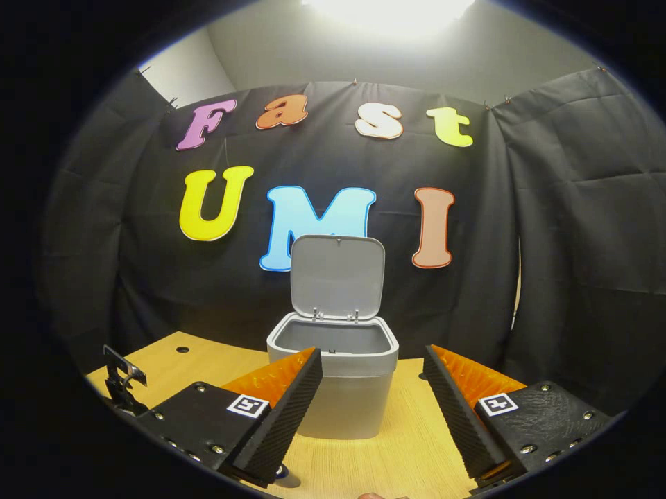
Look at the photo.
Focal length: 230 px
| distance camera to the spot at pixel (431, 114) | 70 cm. |
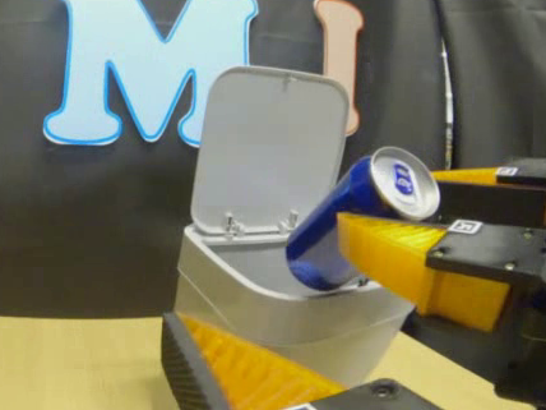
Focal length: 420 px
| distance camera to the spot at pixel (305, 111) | 56 cm. |
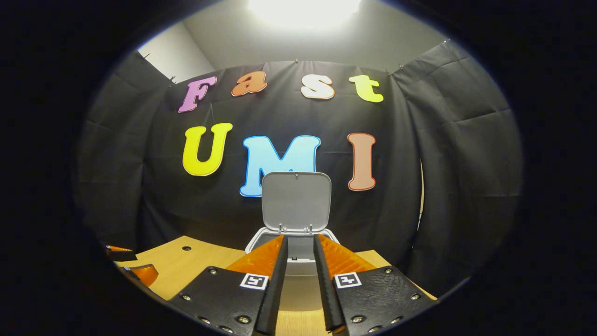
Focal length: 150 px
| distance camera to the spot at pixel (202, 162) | 62 cm. |
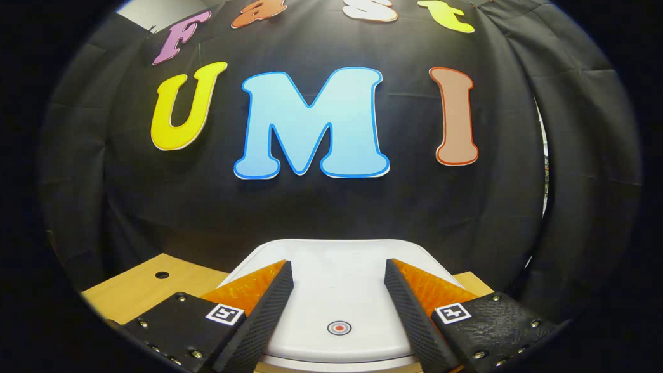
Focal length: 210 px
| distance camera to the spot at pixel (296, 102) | 41 cm. |
